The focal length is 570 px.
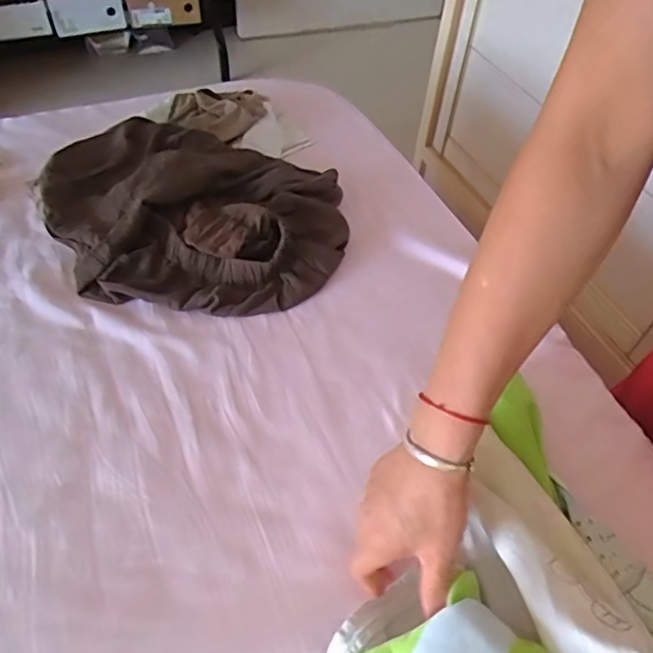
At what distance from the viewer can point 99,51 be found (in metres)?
1.761

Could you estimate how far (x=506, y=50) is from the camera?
4.054 feet

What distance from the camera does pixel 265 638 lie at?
42.7 centimetres

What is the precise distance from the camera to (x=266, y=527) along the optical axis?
48.9 cm

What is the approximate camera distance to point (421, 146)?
1493 millimetres

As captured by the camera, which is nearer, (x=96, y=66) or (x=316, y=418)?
(x=316, y=418)

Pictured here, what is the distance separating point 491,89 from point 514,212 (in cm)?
111.6

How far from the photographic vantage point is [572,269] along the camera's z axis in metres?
0.345

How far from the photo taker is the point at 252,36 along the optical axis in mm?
1921

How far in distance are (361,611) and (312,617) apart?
0.137 feet

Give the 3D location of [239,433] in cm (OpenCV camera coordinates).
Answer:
(-8.3, 10.2, 53.9)

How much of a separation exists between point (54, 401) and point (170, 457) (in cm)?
13.4

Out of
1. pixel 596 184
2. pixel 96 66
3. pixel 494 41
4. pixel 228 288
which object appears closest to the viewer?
pixel 596 184

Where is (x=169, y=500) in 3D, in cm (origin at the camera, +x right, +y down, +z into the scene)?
(-13.7, 15.2, 49.4)

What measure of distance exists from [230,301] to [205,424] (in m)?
0.143

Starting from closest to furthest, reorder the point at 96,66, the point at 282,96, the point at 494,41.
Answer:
the point at 282,96, the point at 494,41, the point at 96,66

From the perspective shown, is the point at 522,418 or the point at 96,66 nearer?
the point at 522,418

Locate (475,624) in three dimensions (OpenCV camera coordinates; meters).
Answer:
(0.091, 0.182, 0.346)

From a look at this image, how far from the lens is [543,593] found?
36.4cm

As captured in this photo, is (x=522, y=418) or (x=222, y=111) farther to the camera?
(x=222, y=111)

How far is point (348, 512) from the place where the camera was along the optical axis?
504mm

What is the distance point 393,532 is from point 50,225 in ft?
1.643

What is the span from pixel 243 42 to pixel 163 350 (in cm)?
167.0
